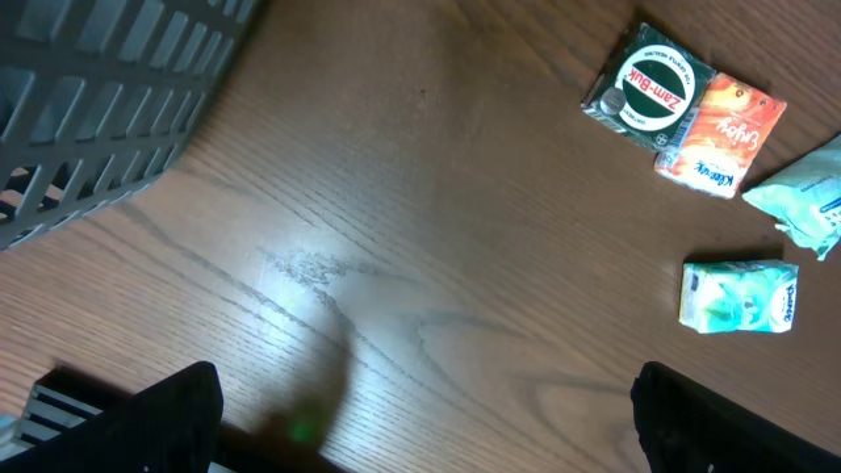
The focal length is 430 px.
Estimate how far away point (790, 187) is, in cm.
30.7
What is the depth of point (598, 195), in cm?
32.8
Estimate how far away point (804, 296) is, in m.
0.352
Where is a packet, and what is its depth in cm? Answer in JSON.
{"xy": [737, 294], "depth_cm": 31.9}
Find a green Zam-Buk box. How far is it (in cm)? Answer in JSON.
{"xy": [652, 80], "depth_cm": 28.7}
